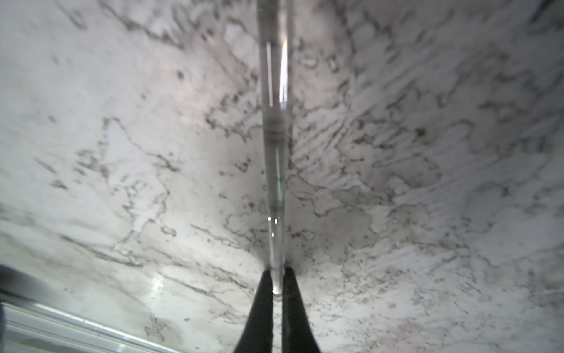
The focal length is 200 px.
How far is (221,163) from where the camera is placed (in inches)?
2.49

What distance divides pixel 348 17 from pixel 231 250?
0.086 m

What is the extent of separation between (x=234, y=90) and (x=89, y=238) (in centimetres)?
8.7

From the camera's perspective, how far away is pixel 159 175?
66mm

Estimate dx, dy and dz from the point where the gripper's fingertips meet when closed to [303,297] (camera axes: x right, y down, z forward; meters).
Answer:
(0.018, 0.017, 0.017)

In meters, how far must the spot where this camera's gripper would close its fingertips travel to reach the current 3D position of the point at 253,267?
0.011

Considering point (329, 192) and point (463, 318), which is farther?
point (463, 318)

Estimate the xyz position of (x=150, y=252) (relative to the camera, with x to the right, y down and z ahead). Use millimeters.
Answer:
(-55, 35, 88)

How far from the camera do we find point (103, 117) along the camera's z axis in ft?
0.181

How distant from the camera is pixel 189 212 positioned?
2.94 inches

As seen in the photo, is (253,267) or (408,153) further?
(253,267)

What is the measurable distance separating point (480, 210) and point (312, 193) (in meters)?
0.065

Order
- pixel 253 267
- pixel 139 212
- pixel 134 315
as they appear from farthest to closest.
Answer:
pixel 134 315 > pixel 253 267 > pixel 139 212

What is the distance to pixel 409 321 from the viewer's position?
0.424 ft

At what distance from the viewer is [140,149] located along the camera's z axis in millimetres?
60

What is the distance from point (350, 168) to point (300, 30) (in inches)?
1.56

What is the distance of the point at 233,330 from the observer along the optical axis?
13.6 centimetres

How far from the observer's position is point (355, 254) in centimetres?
8.9

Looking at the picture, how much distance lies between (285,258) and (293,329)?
30 millimetres

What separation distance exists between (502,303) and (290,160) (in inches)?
6.21

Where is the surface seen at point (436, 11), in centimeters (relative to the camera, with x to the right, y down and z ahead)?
(3.5, -3.2, 4.3)

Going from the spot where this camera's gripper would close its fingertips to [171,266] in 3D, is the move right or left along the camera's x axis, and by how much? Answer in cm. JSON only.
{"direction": "left", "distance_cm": 4.8}

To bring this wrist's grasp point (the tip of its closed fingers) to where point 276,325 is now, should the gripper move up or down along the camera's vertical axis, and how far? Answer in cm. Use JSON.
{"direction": "down", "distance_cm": 4.6}

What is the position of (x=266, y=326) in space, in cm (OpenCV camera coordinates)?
(-0.2, 4.7, 6.3)

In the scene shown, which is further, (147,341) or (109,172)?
(147,341)

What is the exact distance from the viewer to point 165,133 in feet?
0.189

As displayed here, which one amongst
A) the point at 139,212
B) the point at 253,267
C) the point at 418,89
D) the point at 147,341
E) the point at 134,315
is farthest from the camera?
the point at 147,341
